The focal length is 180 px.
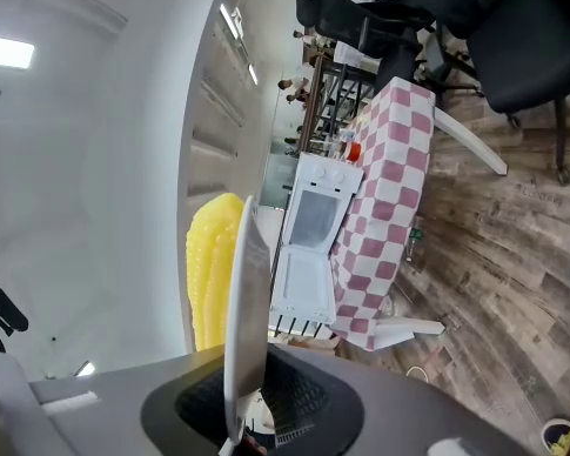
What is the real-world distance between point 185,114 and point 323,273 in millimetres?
1852

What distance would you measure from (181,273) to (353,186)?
2137 mm

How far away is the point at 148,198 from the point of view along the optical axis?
164.6 cm

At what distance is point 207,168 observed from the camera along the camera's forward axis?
450.1cm

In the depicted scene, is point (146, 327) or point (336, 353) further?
point (146, 327)

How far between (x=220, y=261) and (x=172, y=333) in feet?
10.291

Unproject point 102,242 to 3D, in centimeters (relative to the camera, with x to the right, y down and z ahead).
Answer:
(-254.7, 11.8, 173.1)

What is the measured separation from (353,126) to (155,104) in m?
1.900

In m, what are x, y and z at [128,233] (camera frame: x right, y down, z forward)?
(-1.958, 0.006, 1.737)

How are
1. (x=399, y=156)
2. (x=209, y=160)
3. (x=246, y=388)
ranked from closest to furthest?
1. (x=246, y=388)
2. (x=399, y=156)
3. (x=209, y=160)

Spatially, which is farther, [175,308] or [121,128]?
[175,308]

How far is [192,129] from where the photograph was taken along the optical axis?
1614 mm

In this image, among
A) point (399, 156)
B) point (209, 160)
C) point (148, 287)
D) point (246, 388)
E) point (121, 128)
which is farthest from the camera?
point (209, 160)

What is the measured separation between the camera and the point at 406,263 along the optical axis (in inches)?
50.08

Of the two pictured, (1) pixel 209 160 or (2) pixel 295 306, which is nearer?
(2) pixel 295 306

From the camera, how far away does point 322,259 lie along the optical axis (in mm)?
862

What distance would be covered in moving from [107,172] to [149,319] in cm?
225.9

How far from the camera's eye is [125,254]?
1.802 metres

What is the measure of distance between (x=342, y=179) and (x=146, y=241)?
2214 millimetres

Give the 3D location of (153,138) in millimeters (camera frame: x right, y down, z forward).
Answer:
(-1329, -1003, 1491)

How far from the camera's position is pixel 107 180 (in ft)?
5.094

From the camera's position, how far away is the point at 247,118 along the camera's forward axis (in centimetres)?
515.3

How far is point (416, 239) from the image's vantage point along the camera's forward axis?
3.992ft
